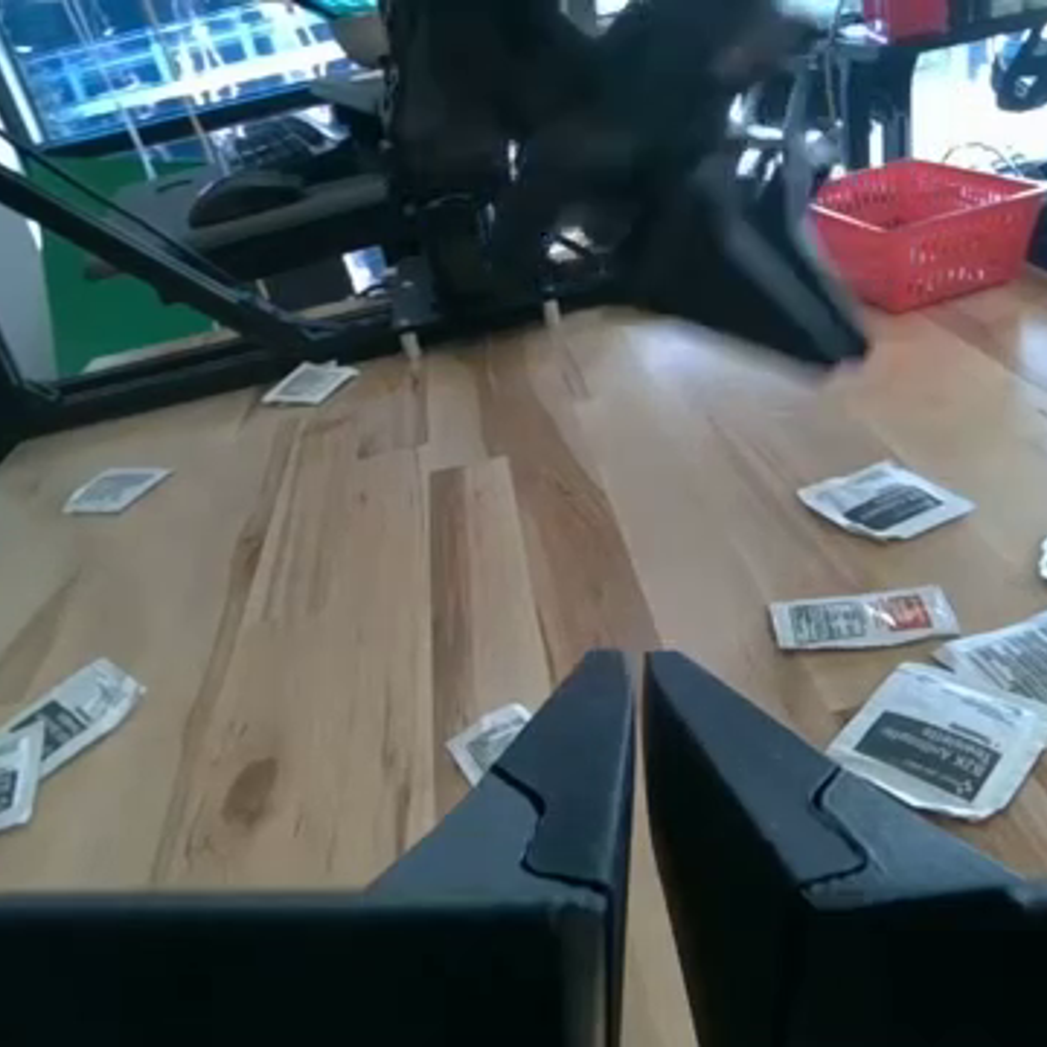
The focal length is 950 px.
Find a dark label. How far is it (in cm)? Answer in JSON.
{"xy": [908, 743], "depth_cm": 28.5}
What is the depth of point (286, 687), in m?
0.374
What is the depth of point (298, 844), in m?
0.300
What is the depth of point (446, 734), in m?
0.332
